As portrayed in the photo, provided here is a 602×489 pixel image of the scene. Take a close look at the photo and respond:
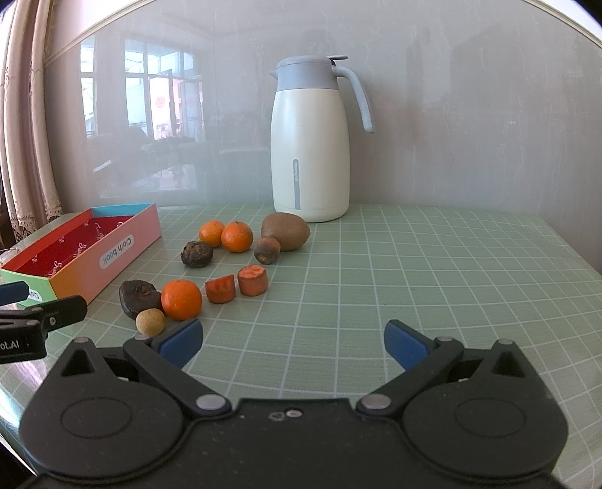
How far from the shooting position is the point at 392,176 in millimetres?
512

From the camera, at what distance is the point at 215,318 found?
25.2 cm

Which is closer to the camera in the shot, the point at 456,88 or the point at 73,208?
the point at 456,88

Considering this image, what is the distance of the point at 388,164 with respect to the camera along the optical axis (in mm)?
502

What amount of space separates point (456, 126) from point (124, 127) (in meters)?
0.75

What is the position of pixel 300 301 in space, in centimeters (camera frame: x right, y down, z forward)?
(0.6, 4.3, 27.2)

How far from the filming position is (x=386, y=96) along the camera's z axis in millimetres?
443

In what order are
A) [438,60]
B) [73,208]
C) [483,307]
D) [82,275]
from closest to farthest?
[483,307], [82,275], [438,60], [73,208]

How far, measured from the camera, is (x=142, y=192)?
623 millimetres

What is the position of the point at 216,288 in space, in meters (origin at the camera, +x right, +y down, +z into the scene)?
(-0.075, 0.031, 0.264)

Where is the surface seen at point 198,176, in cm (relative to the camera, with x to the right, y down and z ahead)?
(-21.2, -17.6, 58.1)

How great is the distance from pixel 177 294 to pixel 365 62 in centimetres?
49.5

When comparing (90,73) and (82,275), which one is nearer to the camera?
(82,275)

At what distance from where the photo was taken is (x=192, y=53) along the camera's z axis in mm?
454

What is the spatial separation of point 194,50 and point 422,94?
47.4cm

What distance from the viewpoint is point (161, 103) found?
51.4cm

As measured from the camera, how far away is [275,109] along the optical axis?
0.40 meters

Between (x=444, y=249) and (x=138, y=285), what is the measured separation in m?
0.38

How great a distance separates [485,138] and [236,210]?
52.4 centimetres

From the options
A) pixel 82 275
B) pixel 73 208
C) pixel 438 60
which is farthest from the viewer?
pixel 73 208

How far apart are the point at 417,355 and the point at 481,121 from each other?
1.807ft

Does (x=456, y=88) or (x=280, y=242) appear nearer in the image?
(x=280, y=242)

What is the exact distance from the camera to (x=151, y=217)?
1.315 feet
